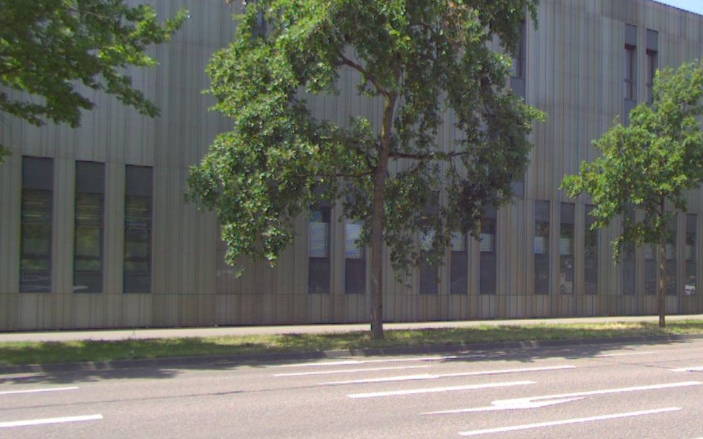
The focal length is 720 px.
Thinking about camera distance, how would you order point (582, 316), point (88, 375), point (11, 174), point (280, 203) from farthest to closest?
point (582, 316), point (11, 174), point (280, 203), point (88, 375)

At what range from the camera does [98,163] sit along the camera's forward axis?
22.2 meters

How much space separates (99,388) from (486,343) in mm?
9598

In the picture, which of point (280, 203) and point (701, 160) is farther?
point (701, 160)

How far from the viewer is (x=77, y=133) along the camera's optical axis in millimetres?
22051

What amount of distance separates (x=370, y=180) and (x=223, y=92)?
16.0ft

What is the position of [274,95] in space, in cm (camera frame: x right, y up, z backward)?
(-157, 251, -1583)

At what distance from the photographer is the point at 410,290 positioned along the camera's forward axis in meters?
25.9

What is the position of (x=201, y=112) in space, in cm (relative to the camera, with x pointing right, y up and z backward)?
(-452, 314, -2345)

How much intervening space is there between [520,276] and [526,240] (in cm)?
144

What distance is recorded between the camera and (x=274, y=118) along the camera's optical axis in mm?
15480

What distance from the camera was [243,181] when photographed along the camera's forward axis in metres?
15.6

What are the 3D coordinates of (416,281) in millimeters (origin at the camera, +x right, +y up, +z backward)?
(2377, -2174, -26024)

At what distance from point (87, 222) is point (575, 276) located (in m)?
18.3

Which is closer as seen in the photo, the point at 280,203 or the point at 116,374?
the point at 116,374

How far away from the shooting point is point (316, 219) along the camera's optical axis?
2489 centimetres

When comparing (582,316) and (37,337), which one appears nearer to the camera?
(37,337)

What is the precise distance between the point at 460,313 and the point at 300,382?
16989 millimetres

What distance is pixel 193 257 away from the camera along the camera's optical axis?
75.6 ft

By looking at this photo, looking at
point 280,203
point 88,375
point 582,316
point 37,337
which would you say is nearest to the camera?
point 88,375

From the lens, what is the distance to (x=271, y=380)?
10.6 m

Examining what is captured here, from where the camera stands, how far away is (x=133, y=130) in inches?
892

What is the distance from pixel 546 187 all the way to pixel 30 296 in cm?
1847
